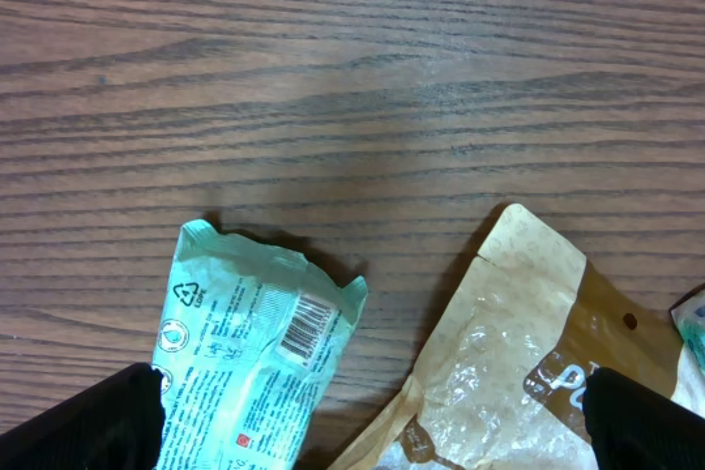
how wide the small white barcode label at pixel <315, 311> is?
Answer:
13 millimetres
Looking at this picture, how long is the small white barcode label at pixel <315, 311>?
Answer:
29 millimetres
I want to know how far the green packet at pixel <260, 315> is from the camera.
Answer:
166 millimetres
